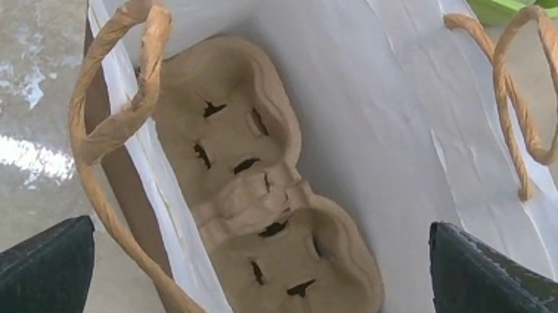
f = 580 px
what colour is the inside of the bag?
white

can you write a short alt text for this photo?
A moulded two-cup drink carrier sits at the bottom of a paper bag with twisted handles.

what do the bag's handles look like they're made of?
They look like they're made of twisted paper cord.

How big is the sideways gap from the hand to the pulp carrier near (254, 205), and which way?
Left 0.013m

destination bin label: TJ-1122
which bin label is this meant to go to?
TJ-1122

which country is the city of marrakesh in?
morocco

